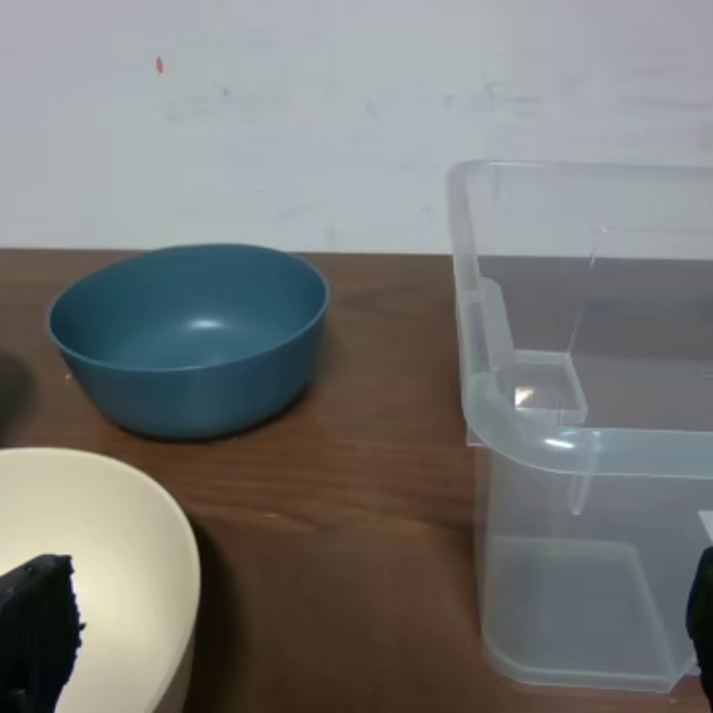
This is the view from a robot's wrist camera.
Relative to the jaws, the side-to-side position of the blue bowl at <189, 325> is 5.2 inches to the left.
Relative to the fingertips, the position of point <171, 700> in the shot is lower.
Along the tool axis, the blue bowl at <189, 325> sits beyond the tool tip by 14.4 inches.
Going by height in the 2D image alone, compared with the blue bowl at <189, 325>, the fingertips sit lower.
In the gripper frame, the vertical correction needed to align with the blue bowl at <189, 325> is 4.6 inches down.
